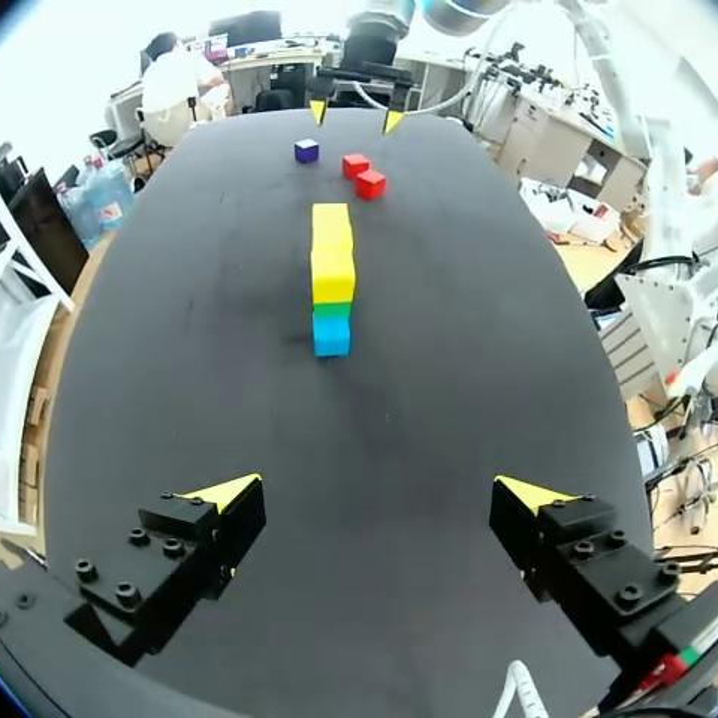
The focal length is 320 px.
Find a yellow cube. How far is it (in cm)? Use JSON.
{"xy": [334, 268], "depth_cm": 21.9}
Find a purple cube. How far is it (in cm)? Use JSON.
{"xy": [307, 148], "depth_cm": 41.3}
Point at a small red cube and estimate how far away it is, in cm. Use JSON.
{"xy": [370, 183], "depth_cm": 37.7}
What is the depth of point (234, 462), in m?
0.233
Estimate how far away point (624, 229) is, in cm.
210.2
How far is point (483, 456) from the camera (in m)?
0.262
